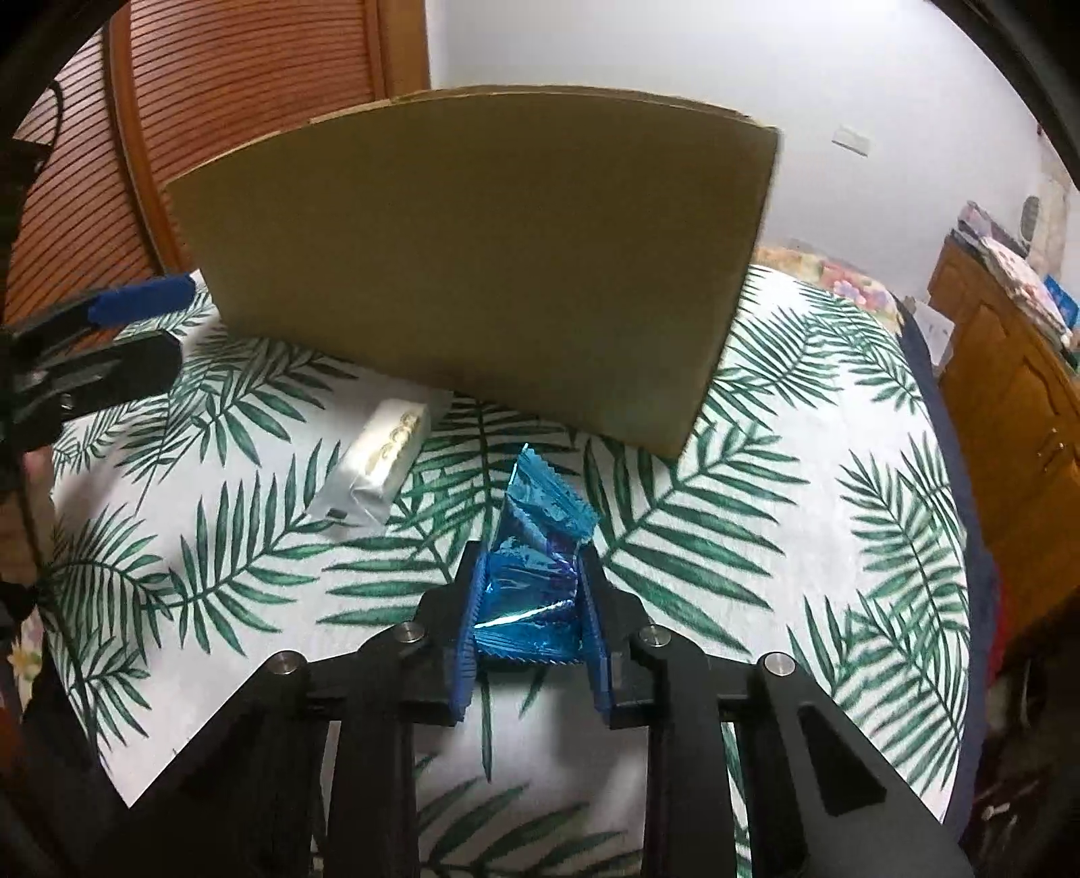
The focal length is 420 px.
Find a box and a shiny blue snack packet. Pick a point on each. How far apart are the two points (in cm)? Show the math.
Box: at (541, 251), depth ~ 11.2 cm
Shiny blue snack packet: at (526, 620), depth ~ 9.5 cm
Offset in the image plane ~ 9.9 cm
Depth offset = 11.2 - 9.5 = 1.7 cm
Total distance = sqrt(offset in the image plane**2 + depth offset**2) = sqrt(9.9**2 + 1.7**2) = 10.0 cm
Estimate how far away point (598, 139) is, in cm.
7.9
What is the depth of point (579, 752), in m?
0.094
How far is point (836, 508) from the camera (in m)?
0.140
